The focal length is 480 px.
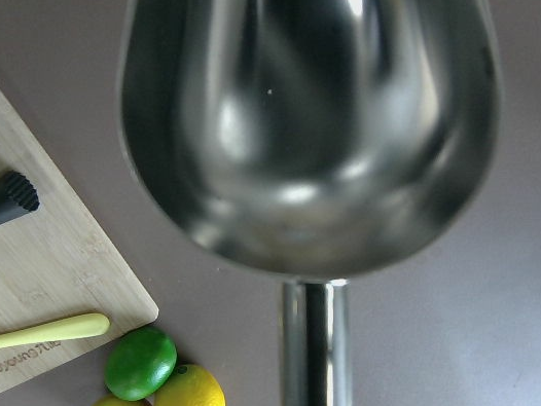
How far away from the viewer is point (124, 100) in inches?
5.27

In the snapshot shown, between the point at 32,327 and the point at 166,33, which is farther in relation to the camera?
the point at 32,327

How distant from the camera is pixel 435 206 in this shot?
0.134 metres

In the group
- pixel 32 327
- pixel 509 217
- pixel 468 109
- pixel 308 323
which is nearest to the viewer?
pixel 308 323

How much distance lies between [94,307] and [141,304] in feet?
0.126

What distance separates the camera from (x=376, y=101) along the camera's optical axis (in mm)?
131

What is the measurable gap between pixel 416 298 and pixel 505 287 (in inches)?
3.54

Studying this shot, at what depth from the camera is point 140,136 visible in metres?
0.132

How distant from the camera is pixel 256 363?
0.459 meters

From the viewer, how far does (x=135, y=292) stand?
396 mm

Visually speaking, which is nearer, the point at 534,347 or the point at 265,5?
the point at 265,5

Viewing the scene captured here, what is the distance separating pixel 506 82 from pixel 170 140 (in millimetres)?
336

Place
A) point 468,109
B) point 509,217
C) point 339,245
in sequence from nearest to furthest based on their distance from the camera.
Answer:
point 339,245, point 468,109, point 509,217

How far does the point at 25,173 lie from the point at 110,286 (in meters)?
0.111

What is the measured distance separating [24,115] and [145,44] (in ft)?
0.841

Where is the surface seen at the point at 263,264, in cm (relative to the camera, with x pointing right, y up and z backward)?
(-0.2, -1.6, -12.2)

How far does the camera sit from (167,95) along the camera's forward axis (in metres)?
0.132

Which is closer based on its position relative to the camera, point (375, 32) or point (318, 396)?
point (318, 396)

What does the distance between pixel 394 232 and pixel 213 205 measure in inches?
1.93

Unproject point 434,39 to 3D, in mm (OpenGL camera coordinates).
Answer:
(46, 45, -133)

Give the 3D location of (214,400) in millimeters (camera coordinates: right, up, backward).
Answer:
(-50, -176, -417)

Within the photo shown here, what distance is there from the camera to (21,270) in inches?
14.70

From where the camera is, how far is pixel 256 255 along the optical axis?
4.88 inches
